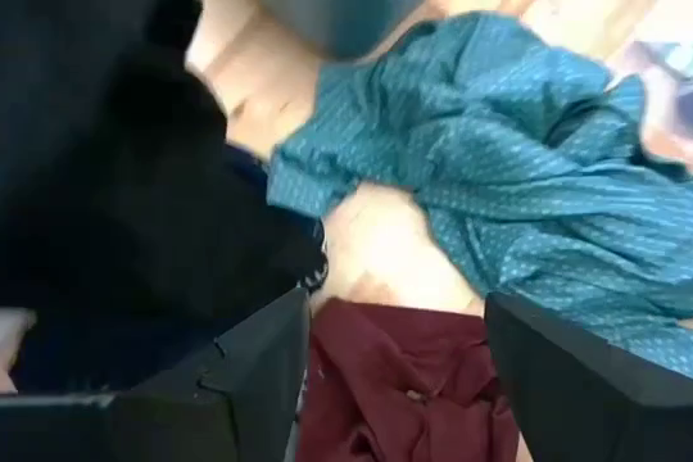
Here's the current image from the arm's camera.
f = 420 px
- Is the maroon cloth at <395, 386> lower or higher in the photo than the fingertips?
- lower
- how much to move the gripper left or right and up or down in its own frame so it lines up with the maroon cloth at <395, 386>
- right 1.8 centimeters; down 17.3 centimeters
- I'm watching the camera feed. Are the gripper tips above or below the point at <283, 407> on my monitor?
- above
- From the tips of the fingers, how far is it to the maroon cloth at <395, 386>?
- about 24.7 centimeters
